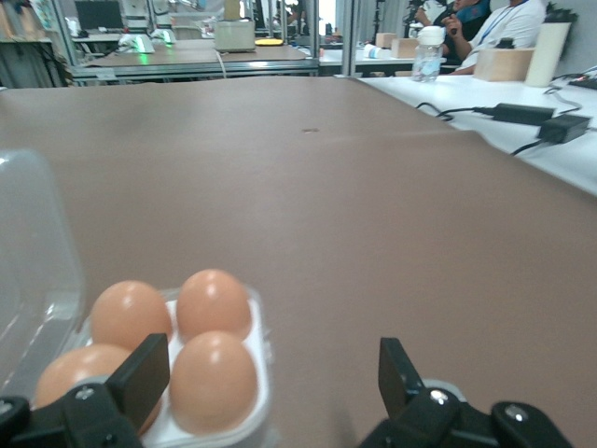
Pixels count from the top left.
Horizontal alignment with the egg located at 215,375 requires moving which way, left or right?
left
